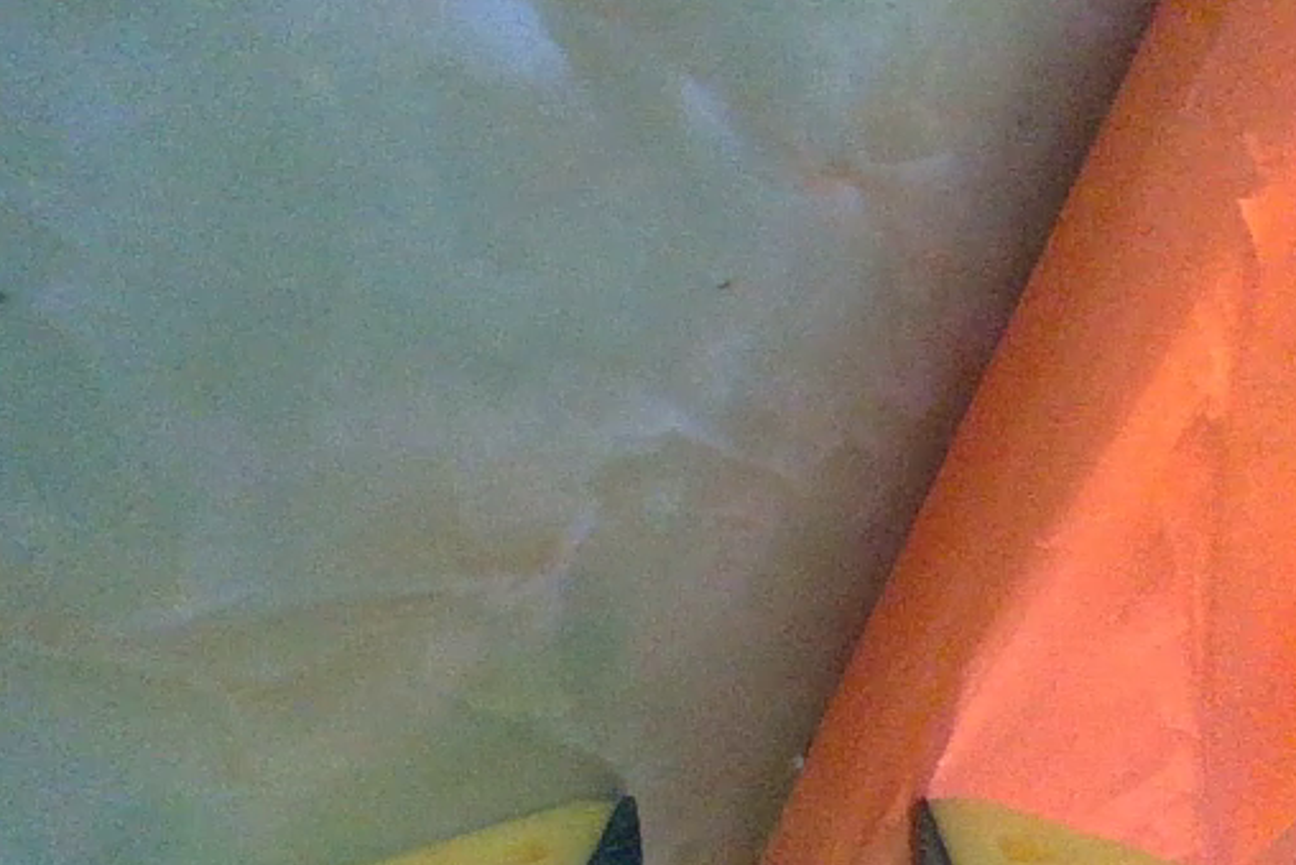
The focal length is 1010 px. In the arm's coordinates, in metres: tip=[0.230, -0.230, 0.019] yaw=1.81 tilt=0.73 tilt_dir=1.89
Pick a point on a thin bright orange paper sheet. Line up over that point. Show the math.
Thin bright orange paper sheet: at (1207, 560)
Going straight down, the gripper lands at: (735, 752)
Gap right in the picture ≈ 0.078 m
Gap up in the picture ≈ -0.005 m (measured in the arm's xy plane; from this camera angle, the point appears above the landing spot)
Picture right, in the arm's axes = (cos(yaw), sin(yaw)) = (cos(1.81), sin(1.81)) = (-0.237, 0.972)
Picture up, in the arm's axes = (-sin(yaw), cos(yaw)) = (-0.972, -0.237)
Move = gap right × picture right + gap up × picture up = 0.078 × (-0.237, 0.972) + (-0.005) × (-0.972, -0.237) = (-0.014, 0.077) m
Target = tip + move = (0.230, -0.230) + (-0.014, 0.077) = (0.216, -0.153) m
Length of the move = √((-0.014)² + 0.077²) = 0.078 m
Already lined up (within 0.02 m)? 0.078 ≥ 0.02, so no
